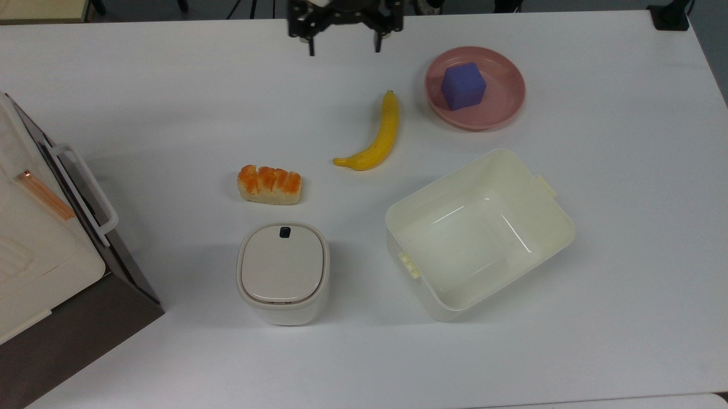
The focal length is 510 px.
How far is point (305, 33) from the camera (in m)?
0.656
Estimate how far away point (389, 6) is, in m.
0.634
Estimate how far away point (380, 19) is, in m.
0.673
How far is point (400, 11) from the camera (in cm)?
63.8
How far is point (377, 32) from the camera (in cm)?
67.1
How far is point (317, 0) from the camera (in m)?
0.511
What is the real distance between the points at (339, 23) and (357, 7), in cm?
6.4
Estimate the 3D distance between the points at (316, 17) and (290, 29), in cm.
3.7
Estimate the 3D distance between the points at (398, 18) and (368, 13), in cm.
4.1
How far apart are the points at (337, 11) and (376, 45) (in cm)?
9.5
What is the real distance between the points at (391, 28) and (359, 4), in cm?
9.8
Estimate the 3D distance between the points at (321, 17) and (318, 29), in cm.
2.0
